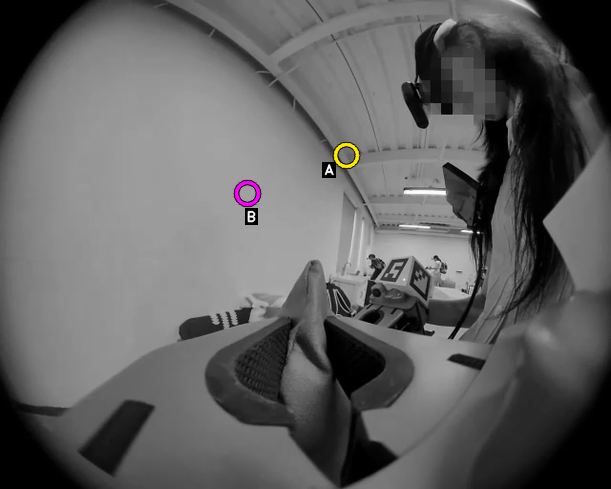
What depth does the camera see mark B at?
0.99 m

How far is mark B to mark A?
1.90 m

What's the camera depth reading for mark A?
2.10 m

